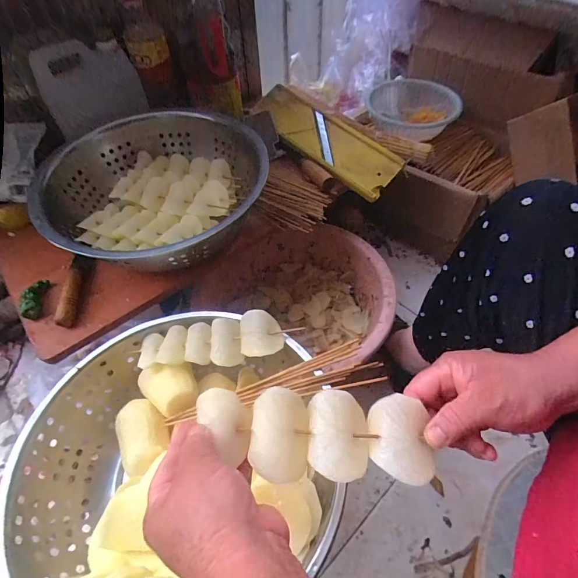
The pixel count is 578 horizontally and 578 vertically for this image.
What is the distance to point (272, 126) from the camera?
0.740 metres

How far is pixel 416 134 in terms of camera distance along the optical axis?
83.8 cm

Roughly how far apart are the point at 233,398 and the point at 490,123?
3.251 ft

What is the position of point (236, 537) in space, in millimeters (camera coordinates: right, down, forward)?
(-29, 138, 193)

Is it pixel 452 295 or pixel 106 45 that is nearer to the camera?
pixel 452 295

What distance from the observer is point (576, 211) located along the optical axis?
1.085 feet

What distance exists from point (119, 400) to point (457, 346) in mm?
476

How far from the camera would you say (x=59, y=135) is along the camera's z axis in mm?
679

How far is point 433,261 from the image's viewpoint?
92.7 cm

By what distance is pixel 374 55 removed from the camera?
107.2 centimetres

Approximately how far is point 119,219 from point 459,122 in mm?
840

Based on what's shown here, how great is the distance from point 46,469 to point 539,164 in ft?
3.448

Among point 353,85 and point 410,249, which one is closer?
point 410,249

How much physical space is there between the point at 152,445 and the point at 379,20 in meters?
1.269

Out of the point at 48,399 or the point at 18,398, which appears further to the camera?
the point at 18,398

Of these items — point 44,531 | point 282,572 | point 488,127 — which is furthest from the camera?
point 488,127

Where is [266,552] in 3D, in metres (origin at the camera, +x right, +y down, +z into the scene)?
(-0.012, 0.146, 0.193)

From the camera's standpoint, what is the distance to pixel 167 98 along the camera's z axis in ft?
2.280

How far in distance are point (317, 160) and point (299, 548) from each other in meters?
0.636

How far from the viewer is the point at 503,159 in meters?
0.897

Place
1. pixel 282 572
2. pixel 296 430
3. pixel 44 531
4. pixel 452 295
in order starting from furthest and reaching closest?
pixel 452 295 > pixel 44 531 > pixel 296 430 > pixel 282 572

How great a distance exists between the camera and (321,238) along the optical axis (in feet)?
2.634

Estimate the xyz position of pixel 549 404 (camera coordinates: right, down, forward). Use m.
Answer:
(0.194, 0.086, 0.260)
